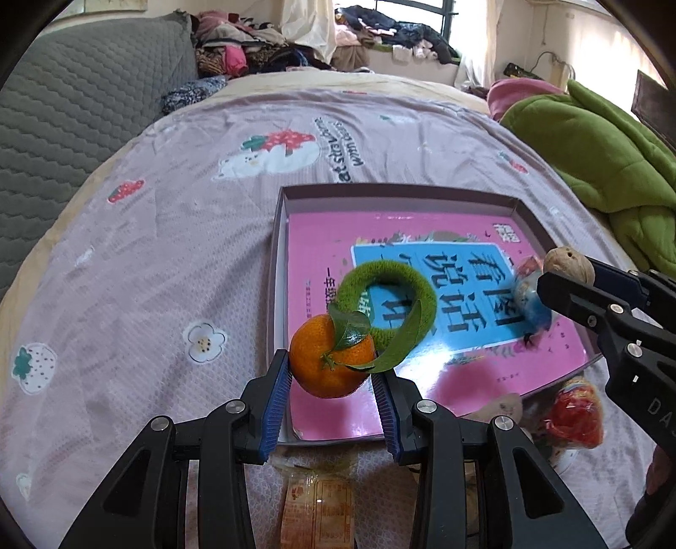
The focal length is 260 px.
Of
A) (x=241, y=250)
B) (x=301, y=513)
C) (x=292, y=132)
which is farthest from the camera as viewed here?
(x=292, y=132)

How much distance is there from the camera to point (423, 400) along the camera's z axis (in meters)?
0.079

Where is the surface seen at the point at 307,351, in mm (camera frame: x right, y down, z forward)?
(-11, 25, 104)

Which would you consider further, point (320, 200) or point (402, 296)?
point (320, 200)

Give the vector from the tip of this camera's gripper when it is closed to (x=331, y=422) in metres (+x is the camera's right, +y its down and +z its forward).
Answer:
(-0.001, 0.047, 0.016)

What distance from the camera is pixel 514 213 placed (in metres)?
0.272

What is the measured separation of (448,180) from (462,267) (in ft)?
0.556

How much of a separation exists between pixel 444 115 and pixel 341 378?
68.7cm

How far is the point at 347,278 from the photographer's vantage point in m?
0.194

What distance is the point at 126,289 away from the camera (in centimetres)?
19.1

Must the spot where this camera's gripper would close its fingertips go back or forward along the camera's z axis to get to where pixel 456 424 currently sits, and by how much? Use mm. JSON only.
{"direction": "back", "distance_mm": 65}

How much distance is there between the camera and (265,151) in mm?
339

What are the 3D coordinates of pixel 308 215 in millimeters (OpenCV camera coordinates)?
(-26, -76, 256)

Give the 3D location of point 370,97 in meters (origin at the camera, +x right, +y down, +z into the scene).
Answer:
(0.096, -0.508, 0.547)

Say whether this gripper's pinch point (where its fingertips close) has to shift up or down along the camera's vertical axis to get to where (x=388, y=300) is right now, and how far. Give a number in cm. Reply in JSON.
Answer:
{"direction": "up", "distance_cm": 2.6}

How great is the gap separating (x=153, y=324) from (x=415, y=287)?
0.210 metres

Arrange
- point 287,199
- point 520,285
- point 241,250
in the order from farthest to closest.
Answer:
point 287,199, point 241,250, point 520,285

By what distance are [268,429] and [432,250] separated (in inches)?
8.46

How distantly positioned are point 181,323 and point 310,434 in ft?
0.412

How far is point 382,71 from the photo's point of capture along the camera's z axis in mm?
1802

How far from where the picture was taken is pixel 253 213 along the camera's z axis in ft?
0.846

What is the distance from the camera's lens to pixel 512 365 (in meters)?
0.168

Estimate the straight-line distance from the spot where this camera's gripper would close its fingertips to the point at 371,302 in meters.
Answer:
0.081

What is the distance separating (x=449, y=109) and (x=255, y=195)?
25.56 inches

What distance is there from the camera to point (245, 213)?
0.257 metres

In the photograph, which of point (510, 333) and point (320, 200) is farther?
point (320, 200)

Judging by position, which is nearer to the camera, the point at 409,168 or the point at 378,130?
the point at 409,168
